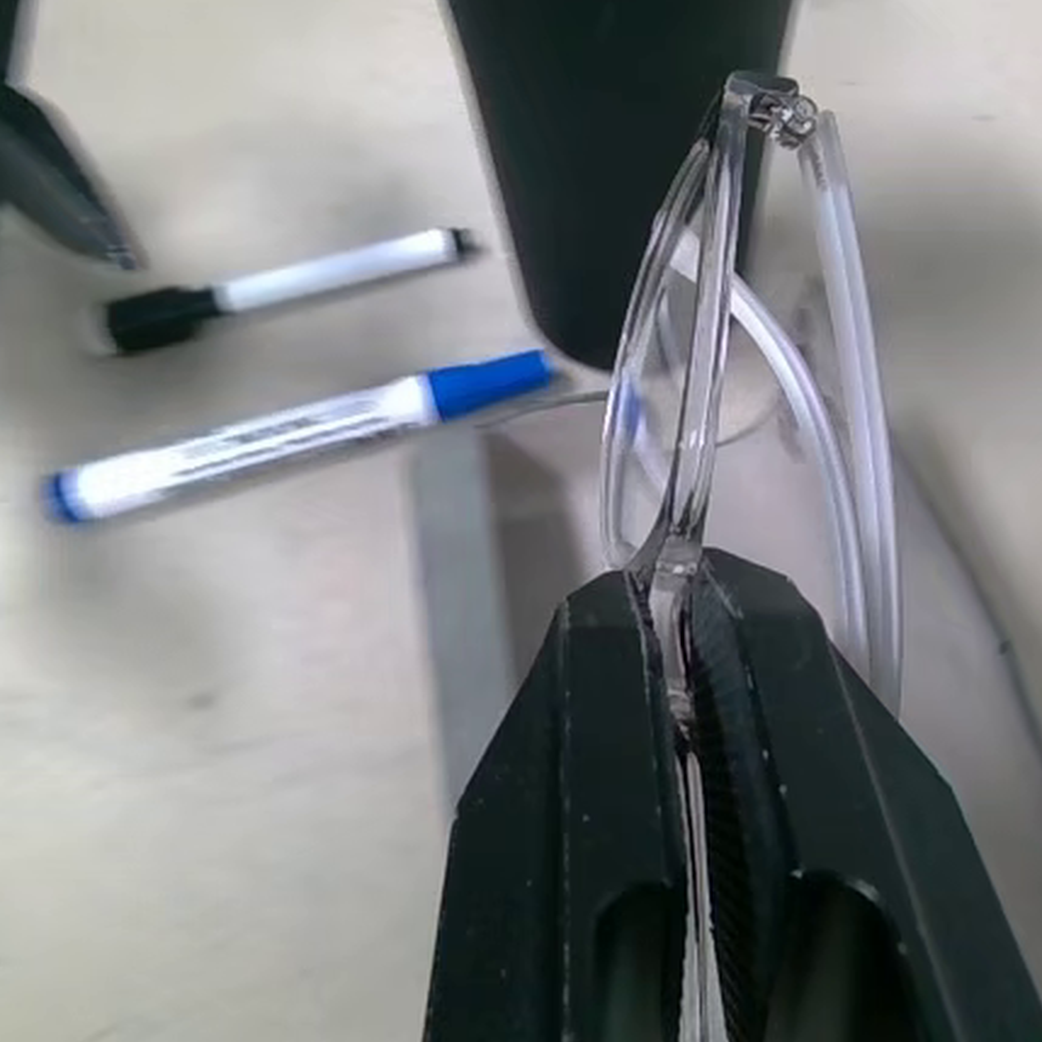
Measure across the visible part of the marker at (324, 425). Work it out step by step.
Real span ~ 13.5 cm
Edges: (46, 505), (548, 361)
Span in pixels = sqrt((548 - 46)**2 + (505 - 361)**2) = 522 px
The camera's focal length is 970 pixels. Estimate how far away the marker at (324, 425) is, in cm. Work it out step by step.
Distance = focal length * real span / span in pixels = 970 * 13.5 / 522 = 25.1 cm
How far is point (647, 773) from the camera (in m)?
0.065
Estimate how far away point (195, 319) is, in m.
0.273
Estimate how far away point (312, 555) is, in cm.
23.5
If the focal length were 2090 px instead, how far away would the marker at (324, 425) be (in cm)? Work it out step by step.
Distance = focal length * real span / span in pixels = 2090 * 13.5 / 522 = 54.1 cm
